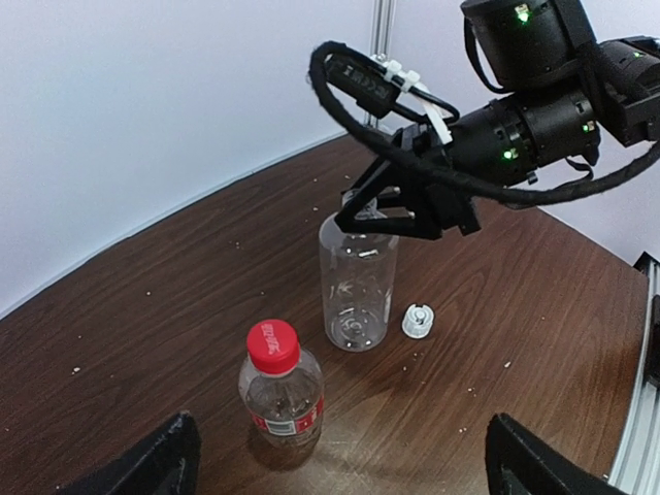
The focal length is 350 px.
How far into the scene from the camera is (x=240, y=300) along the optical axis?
1.344 ft

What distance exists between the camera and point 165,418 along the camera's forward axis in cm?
29.5

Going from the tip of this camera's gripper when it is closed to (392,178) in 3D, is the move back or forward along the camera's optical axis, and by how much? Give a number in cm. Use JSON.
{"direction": "forward", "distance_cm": 12.8}

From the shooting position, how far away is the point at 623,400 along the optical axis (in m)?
0.310

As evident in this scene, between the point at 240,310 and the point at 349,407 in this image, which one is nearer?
the point at 349,407

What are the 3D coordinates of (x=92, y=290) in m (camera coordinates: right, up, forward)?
(-0.345, -0.046, 0.401)

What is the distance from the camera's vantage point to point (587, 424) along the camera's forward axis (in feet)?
0.969

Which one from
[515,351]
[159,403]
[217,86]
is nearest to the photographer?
[159,403]

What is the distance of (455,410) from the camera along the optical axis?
31.9cm

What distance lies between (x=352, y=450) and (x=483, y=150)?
27.4 cm

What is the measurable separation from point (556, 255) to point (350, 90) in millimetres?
470

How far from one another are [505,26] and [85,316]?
0.522m

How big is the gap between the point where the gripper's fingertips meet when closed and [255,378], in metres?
0.130

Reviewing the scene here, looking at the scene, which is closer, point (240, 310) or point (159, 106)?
point (240, 310)

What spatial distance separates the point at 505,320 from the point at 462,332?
0.221 ft

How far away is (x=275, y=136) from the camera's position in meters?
0.643

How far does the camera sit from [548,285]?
0.449 meters

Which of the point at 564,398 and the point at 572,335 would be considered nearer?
the point at 564,398

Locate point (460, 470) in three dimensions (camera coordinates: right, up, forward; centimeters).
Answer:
(11.5, -20.1, 27.3)

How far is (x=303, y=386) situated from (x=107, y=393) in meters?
0.254

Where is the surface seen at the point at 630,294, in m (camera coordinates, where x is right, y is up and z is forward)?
(0.490, -0.062, 0.441)

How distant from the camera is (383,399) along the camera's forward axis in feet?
1.075

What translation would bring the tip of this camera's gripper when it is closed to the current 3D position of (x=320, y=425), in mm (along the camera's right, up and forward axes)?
(-18, -96, 191)

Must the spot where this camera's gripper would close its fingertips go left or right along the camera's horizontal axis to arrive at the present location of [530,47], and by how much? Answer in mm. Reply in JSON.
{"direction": "right", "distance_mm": 105}

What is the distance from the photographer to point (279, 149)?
67.0 cm

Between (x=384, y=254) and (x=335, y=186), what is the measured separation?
0.345 meters

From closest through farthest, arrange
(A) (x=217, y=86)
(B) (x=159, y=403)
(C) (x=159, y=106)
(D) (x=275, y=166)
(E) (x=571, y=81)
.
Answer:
(E) (x=571, y=81) → (B) (x=159, y=403) → (C) (x=159, y=106) → (A) (x=217, y=86) → (D) (x=275, y=166)
